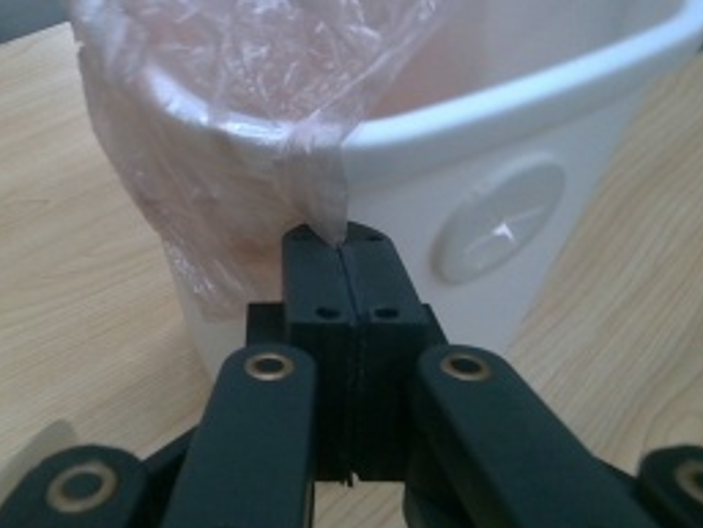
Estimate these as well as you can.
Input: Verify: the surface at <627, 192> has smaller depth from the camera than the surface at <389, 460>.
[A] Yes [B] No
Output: B
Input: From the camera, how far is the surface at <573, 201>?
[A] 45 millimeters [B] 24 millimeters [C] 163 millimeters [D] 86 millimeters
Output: C
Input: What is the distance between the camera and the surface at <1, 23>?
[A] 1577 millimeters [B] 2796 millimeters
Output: A
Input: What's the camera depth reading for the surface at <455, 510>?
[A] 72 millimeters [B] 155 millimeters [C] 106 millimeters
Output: A
